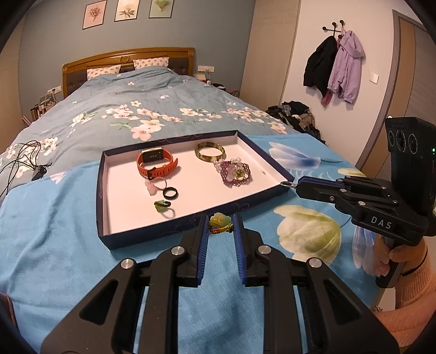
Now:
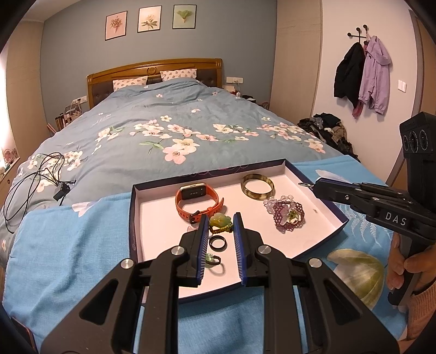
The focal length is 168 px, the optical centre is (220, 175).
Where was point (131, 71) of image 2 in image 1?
[105, 60]
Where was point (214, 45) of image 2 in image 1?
[188, 34]
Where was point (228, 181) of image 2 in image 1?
[184, 148]
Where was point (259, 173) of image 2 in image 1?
[212, 141]
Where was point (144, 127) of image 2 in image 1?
[115, 111]
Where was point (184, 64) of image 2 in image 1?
[157, 52]
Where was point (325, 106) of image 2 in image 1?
[294, 94]
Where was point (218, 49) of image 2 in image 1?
[191, 38]
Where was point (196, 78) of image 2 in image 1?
[168, 66]
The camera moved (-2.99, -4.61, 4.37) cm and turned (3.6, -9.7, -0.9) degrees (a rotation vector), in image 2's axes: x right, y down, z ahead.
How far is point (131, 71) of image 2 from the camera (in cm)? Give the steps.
In image 1: (105, 60)
Lens distortion: too large to triangulate
Depth ≈ 154.2 cm
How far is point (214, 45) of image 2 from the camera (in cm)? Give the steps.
In image 1: (188, 34)
Lens distortion: too large to triangulate
Depth ≈ 172.9 cm
